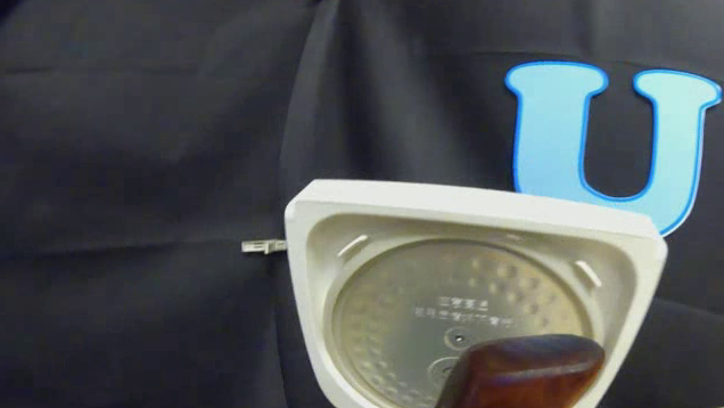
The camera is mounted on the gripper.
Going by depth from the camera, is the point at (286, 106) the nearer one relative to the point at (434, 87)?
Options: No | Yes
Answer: No
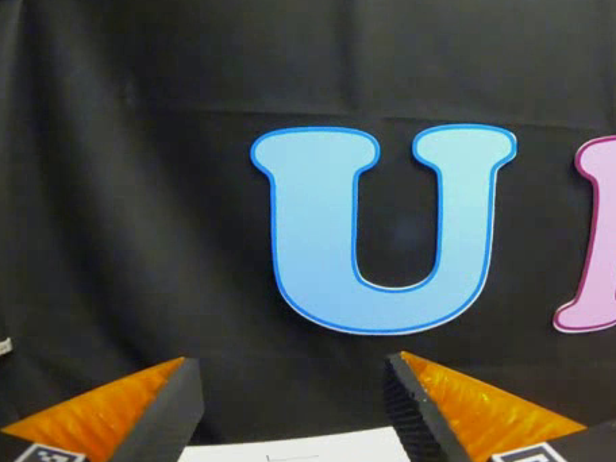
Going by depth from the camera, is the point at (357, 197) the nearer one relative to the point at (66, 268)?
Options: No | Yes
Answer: Yes
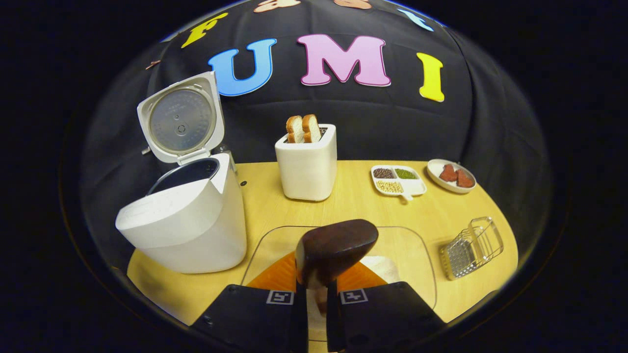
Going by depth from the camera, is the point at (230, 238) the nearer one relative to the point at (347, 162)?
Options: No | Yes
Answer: Yes
